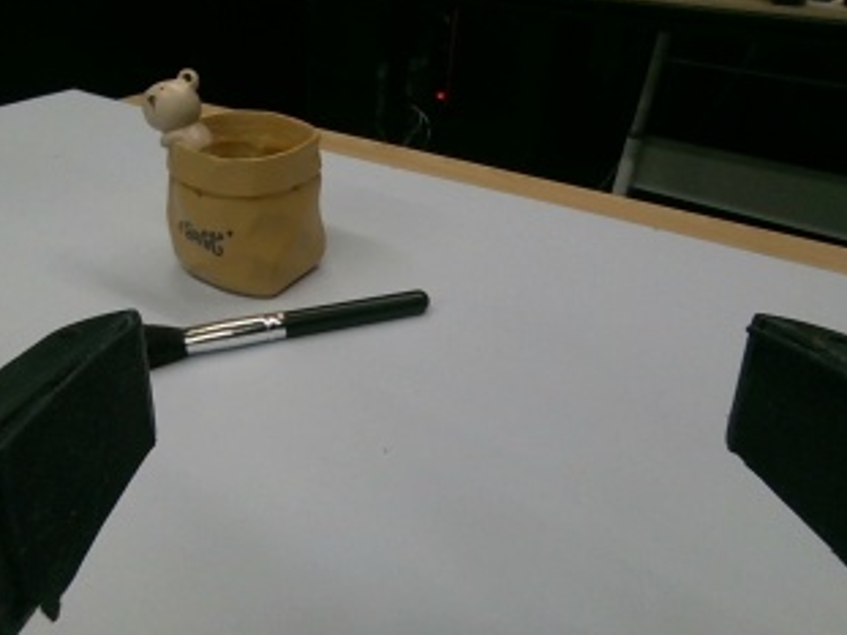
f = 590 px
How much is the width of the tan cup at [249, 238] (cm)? 7
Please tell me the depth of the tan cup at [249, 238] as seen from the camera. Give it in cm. 29
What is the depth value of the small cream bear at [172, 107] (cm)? 27
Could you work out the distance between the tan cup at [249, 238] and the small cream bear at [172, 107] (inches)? 3
